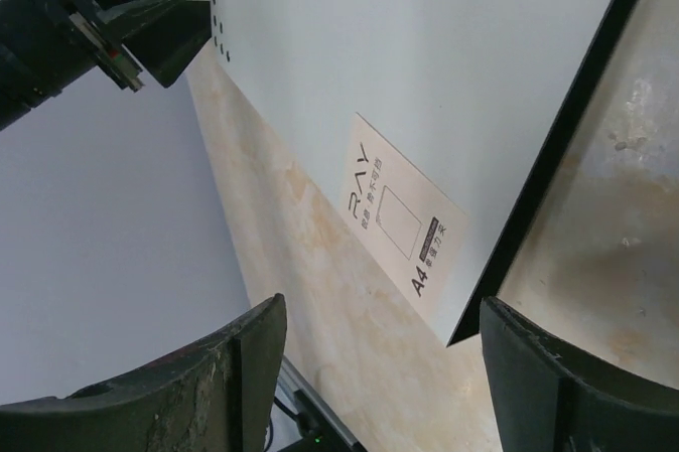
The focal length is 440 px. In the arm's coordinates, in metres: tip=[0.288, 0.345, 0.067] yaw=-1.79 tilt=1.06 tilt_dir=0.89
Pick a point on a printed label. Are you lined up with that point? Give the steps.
Printed label: pixel (407, 223)
Spot straight below the gripper: (459, 277)
Gap right in the picture ≈ -0.034 m
Gap up in the picture ≈ 0.010 m
Picture right, in the arm's axes = (cos(yaw), sin(yaw)) = (cos(-1.79), sin(-1.79)) = (-0.217, -0.976)
Picture up, in the arm's axes = (-sin(yaw), cos(yaw)) = (0.976, -0.217)
Move = gap right × picture right + gap up × picture up = -0.034 × (-0.217, -0.976) + 0.010 × (0.976, -0.217) = (0.017, 0.031) m
New position = tip + move = (0.288, 0.345) + (0.017, 0.031) = (0.305, 0.376) m
Length of the move = √(0.017² + 0.031²) = 0.035 m
Lined up (within 0.02 m)? 0.035 ≥ 0.02, so no
